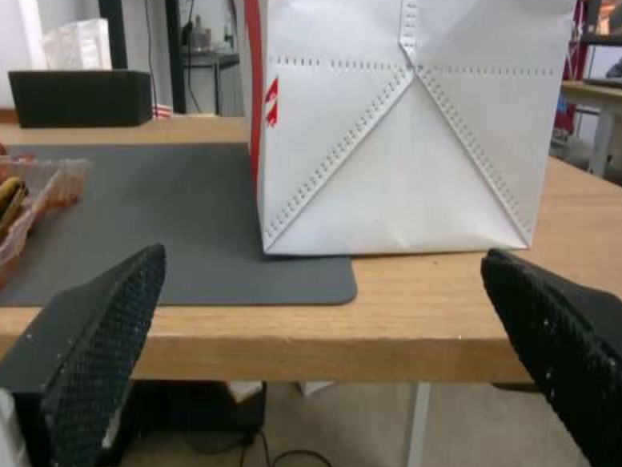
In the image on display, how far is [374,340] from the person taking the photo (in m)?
0.186

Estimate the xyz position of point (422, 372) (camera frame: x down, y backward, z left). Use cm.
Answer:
(5.0, -18.8, -5.4)

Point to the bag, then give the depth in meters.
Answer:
(400, 102), 0.253 meters

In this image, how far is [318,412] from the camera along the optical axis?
1269 mm

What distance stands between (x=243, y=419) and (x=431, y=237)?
1026mm

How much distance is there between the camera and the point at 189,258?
0.255 meters

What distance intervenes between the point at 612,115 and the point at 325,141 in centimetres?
131.6

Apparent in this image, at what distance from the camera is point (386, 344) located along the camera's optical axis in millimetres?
186

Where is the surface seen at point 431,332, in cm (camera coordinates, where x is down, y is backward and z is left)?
(3.6, -19.0, -5.8)

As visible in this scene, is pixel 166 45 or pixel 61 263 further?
pixel 166 45

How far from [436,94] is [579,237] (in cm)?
14.3

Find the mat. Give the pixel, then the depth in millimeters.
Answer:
[168, 215], 322 millimeters

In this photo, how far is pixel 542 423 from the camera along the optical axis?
1.277 m

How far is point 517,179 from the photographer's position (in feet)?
0.902

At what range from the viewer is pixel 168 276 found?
23.3cm

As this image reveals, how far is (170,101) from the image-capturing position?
4.658 ft

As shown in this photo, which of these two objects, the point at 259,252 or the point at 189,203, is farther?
the point at 189,203

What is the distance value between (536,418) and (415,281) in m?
1.328

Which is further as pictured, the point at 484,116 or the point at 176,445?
the point at 176,445
